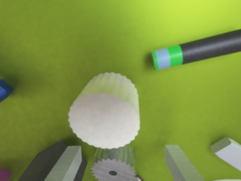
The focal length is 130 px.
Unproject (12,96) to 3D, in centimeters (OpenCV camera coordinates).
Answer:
(-8.0, 0.4, 9.6)

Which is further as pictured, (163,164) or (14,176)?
(14,176)

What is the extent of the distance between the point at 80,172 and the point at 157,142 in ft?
0.234

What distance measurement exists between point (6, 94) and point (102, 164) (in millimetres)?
83

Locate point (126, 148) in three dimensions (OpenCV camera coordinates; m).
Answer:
(0.005, 0.046, 0.103)

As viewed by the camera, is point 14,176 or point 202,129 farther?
point 14,176

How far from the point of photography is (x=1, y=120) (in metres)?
0.109

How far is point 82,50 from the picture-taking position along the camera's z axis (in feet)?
0.248

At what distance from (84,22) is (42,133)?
0.098 m

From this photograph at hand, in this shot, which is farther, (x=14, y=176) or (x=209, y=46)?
(x=14, y=176)

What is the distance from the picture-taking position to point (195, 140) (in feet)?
0.329

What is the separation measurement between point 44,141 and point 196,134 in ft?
0.422

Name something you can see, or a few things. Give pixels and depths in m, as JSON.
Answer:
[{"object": "cap", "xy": [106, 111], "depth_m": 0.061}, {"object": "USB stick", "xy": [228, 152], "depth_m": 0.093}, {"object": "gear", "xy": [115, 162], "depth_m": 0.094}, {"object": "battery", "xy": [197, 50], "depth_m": 0.061}, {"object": "block", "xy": [48, 162], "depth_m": 0.095}]

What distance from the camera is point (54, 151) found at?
0.338 ft

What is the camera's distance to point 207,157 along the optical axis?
10.8 centimetres

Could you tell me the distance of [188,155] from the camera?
0.109 meters

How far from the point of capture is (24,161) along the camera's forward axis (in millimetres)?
134

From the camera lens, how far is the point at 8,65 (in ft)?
0.276
